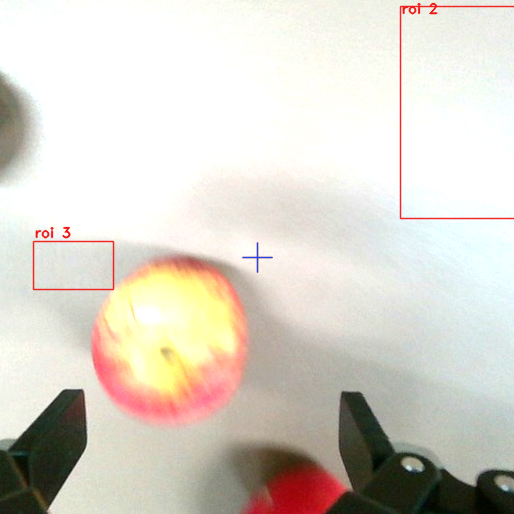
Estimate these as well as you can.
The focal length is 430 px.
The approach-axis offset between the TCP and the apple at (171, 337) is 0.6 inches.
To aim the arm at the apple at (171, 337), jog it 0.7 inches to the left and 1.0 inches up.
